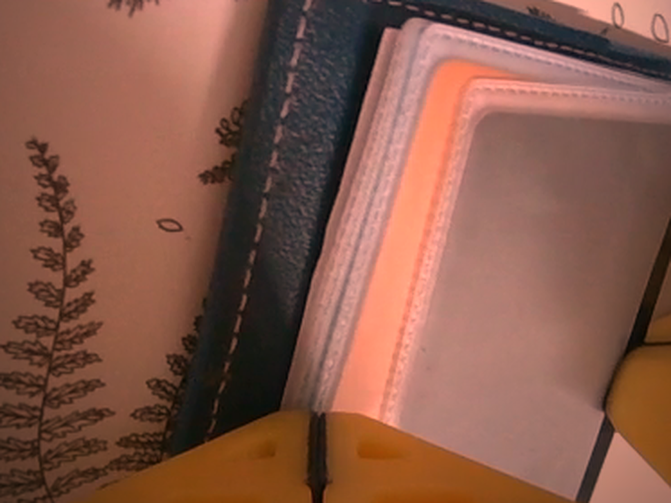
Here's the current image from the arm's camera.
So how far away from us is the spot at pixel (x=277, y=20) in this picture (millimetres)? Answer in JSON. {"value_mm": 75}
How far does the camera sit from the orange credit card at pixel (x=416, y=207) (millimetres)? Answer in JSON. {"value_mm": 91}
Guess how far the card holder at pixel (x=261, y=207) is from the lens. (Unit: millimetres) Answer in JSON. {"value_mm": 83}
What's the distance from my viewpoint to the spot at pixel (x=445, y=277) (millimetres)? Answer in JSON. {"value_mm": 99}
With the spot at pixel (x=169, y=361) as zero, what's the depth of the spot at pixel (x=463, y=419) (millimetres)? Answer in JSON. {"value_mm": 26}
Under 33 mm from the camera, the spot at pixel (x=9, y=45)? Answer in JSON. {"value": false}
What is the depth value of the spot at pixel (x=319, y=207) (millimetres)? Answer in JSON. {"value_mm": 87}
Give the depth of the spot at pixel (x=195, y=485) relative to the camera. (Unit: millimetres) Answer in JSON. {"value_mm": 72}
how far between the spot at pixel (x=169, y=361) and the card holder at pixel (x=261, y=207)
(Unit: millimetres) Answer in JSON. {"value_mm": 23}
